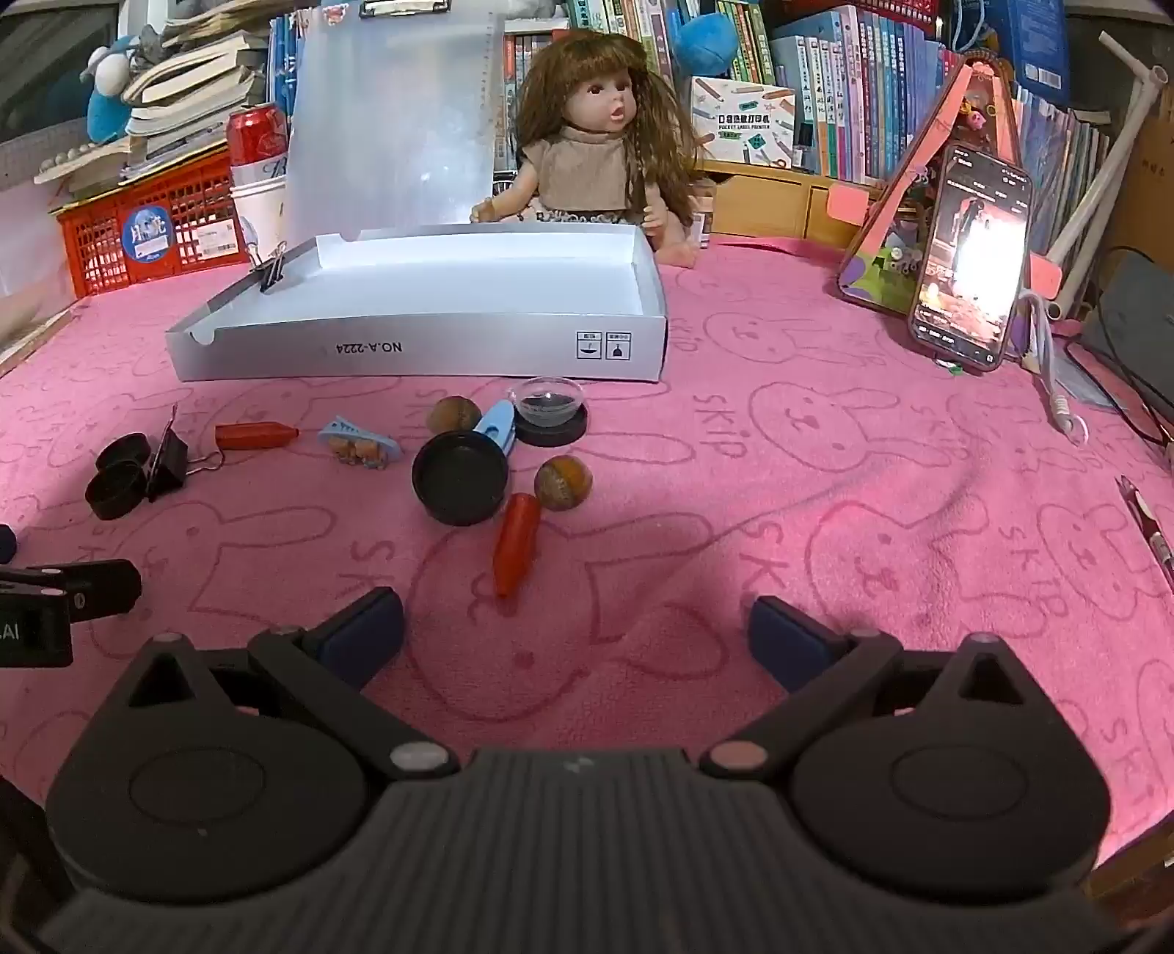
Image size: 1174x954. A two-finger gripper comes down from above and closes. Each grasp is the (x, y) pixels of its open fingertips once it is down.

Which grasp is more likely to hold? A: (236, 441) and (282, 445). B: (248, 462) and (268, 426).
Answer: B

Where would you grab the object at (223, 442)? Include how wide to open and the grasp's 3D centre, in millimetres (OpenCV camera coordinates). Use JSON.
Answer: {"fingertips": [[211, 445], [310, 440]], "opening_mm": 57, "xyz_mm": [-149, -11, 223]}

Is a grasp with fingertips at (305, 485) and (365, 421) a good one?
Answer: Yes

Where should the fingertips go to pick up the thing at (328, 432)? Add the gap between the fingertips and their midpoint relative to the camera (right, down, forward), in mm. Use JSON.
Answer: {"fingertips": [[314, 486], [379, 425]], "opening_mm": 46, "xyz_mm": [-98, -6, 216]}

